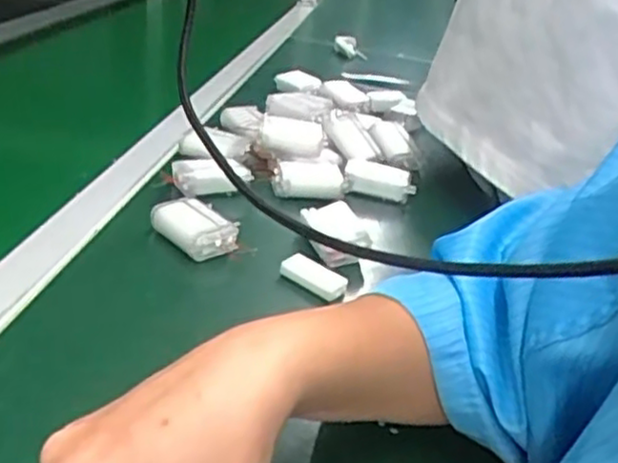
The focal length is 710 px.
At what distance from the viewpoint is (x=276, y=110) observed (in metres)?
0.714

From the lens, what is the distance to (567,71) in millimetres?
543

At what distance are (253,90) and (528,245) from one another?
681 millimetres

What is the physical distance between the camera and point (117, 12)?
1.386m

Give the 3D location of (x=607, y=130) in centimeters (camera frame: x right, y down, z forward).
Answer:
(21.7, -7.4, 52.2)

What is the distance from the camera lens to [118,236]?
1.715 ft

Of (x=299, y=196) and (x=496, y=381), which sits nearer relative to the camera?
(x=496, y=381)

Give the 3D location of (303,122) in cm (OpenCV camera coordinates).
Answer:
(-0.5, -10.9, 70.8)

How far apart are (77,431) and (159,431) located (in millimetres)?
30

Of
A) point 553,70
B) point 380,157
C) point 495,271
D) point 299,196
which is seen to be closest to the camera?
point 495,271

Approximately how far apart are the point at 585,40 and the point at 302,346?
37.1 centimetres

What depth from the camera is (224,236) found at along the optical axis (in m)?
0.512

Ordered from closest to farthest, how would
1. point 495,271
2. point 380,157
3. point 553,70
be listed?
1. point 495,271
2. point 553,70
3. point 380,157

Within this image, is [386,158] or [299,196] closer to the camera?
[299,196]

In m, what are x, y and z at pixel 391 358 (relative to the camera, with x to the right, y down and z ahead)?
(0.036, 0.055, 0.309)

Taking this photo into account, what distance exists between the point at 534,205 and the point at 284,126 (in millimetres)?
339

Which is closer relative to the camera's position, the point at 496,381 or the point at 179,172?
the point at 496,381

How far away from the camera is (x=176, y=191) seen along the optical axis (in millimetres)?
589

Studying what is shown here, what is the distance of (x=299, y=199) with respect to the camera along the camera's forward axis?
63.1 cm

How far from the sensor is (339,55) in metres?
1.179

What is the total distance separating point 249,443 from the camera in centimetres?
24.8

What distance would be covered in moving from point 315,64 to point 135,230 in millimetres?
707

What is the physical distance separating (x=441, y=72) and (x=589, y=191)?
41.1 centimetres
